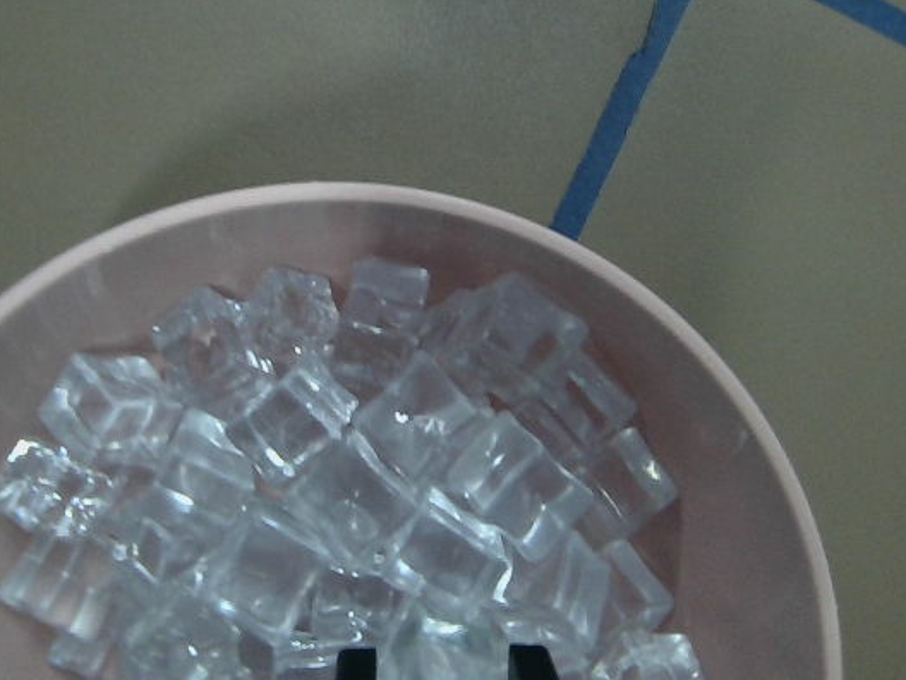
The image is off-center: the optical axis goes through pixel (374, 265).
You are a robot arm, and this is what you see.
> Please provide the camera-relative position of the ice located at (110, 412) as an (x, y, z) triple in inches, using the convention x right, y down, z forward.
(-2.6, 1.4, 7.7)
